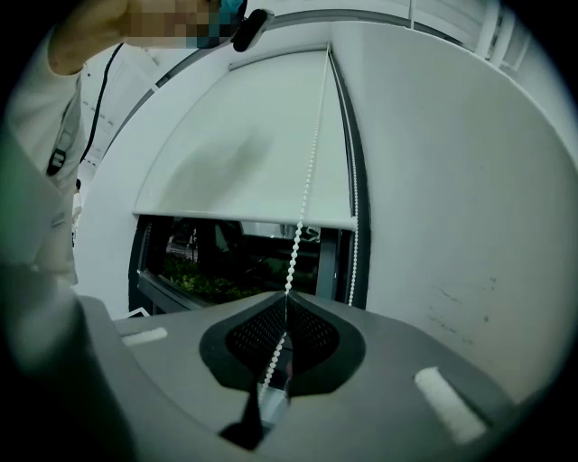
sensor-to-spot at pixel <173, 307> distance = 0.30 meters
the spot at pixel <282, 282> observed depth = 0.60 meters
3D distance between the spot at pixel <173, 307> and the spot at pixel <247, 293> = 0.42 meters
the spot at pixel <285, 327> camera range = 0.10 meters
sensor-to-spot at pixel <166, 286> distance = 0.32 meters
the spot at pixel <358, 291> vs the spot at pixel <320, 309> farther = the spot at pixel <358, 291>
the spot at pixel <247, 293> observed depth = 0.68 meters
